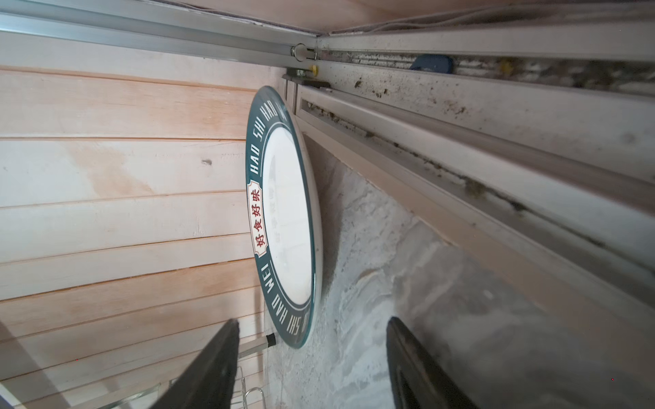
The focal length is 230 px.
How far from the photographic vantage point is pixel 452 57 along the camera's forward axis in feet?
0.36

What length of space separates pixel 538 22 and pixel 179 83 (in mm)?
270

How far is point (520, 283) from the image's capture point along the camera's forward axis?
0.203 ft

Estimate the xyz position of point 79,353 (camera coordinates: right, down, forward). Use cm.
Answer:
(-35.5, 21.5, 34.7)

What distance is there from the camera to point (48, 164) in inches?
9.07

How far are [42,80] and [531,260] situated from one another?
34.9 cm

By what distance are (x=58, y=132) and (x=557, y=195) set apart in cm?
35.7

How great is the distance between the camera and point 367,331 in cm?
12.7

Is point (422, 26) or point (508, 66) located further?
point (422, 26)

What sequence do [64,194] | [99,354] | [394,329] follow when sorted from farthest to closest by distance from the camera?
1. [99,354]
2. [64,194]
3. [394,329]

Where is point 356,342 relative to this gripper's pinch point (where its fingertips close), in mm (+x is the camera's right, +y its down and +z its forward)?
(25, 29, 44)

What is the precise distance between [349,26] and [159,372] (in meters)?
0.60

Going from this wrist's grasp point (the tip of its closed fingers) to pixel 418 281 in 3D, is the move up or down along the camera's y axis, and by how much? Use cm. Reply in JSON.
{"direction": "up", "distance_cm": 2.1}

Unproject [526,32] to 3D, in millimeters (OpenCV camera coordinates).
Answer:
(76, -56, 81)

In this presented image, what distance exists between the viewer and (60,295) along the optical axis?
0.970 feet

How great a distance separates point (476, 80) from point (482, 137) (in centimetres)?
2.4

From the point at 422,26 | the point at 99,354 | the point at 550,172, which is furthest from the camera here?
the point at 99,354

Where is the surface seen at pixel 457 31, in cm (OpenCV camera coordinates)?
(6.5, -7.1, 10.3)

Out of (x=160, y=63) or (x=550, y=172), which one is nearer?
(x=550, y=172)

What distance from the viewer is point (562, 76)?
0.259ft

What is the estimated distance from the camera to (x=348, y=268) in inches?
5.47

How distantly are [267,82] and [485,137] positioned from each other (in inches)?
9.16

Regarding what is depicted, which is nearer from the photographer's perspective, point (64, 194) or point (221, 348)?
point (221, 348)

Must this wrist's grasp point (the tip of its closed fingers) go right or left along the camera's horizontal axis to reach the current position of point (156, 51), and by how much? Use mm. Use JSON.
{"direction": "left", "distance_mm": 138}

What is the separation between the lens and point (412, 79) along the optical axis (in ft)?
0.41

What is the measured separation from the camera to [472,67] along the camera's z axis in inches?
4.09

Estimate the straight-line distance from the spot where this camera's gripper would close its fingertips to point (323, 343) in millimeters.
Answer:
109
